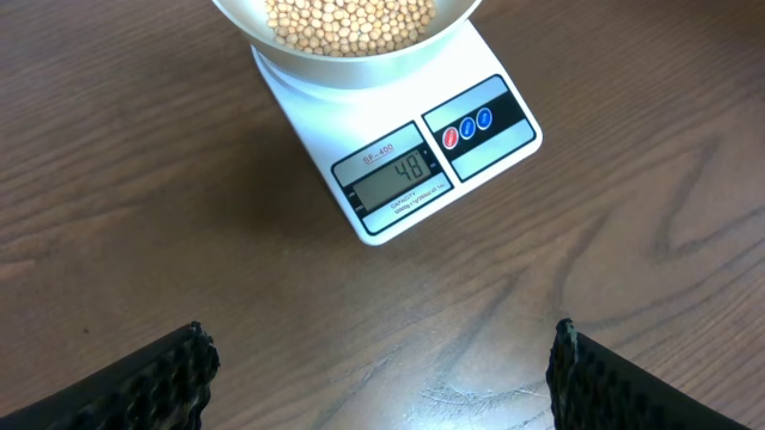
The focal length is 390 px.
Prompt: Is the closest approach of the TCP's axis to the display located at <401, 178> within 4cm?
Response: Yes.

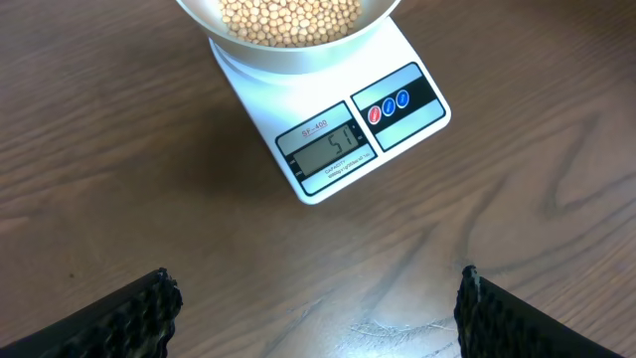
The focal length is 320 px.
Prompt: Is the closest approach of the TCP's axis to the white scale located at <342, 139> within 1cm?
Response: No.

